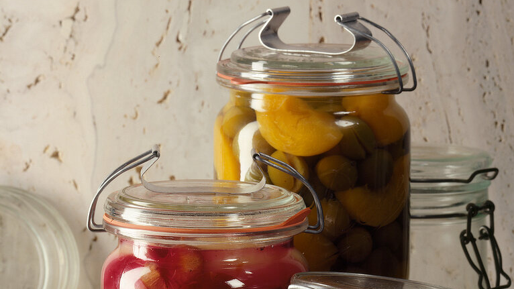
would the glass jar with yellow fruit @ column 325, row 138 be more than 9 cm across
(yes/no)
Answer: Yes.
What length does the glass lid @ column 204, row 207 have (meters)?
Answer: Approximately 0.101 m.
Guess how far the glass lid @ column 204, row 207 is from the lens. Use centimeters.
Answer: Approximately 69.8 cm.
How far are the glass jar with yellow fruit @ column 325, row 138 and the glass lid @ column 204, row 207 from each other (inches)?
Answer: Approximately 3.6 in.
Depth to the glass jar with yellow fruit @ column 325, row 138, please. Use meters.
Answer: Approximately 0.751 m.
